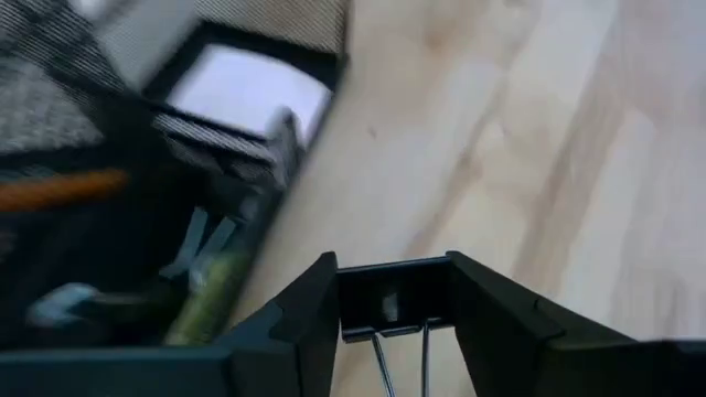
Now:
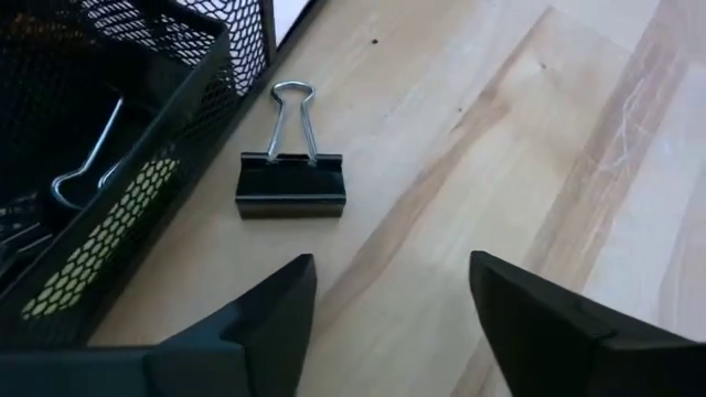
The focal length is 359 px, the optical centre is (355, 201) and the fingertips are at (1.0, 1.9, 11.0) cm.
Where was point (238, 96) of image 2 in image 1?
[281, 191]
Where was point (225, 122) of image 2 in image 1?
[270, 216]
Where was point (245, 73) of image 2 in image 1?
[285, 176]
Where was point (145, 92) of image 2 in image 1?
[214, 201]
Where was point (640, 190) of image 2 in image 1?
[590, 220]
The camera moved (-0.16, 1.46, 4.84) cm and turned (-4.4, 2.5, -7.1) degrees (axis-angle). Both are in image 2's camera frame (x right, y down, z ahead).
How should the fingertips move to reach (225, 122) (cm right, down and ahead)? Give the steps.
Same point in image 1: (270, 216)
Lens distortion: small
Without the rotation = (270, 216) rotated by (4.4, -2.5, 7.1) degrees = (254, 177)
Parallax in y = 177 - 122 = 55 px
Pixels from centre = 177 - 201 = -24 px
Depth = (focal length * move down - pixels from centre * move ahead) / parallax = (359 * 1.46 - (-24) * 4.84) / 55 = (524.14 - (-116.16)) / 55 = 640.3 / 55 = 11.6 cm
Right of the camera = (x - centre x) * depth / focal length = (225 - 355) * 11.6 / 359 = -4.2 cm
Down from the camera = (y - centre y) * depth / focal length = (122 - 201) * 11.6 / 359 = -2.6 cm
Offset = (right, down, depth) - fingertips = (-4.2, -2.6, 11.6) - (1.0, 1.9, 11.0) = (-5.2, -4.5, 0.6) cm
Is that point where the fingertips would close? no
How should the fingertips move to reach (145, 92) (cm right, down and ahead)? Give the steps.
Same point in image 1: (214, 201)
Lens distortion: small
Without the rotation = (214, 201) rotated by (4.4, -2.5, 7.1) degrees = (198, 154)
Parallax in y = 154 - 92 = 62 px
Pixels from centre = 154 - 201 = -47 px
Depth = (focal length * move down - pixels from centre * move ahead) / parallax = (359 * 1.46 - (-47) * 4.84) / 62 = (524.14 - (-227.48)) / 62 = 751.62 / 62 = 12.1 cm
Right of the camera ≈ -7.2 cm
Down from the camera ≈ -3.8 cm
Offset = (right, down, depth) - fingertips = (-7.2, -3.8, 12.1) - (1.0, 1.9, 11.0) = (-8.2, -5.7, 1.1) cm
Is that point where the fingertips would close? no
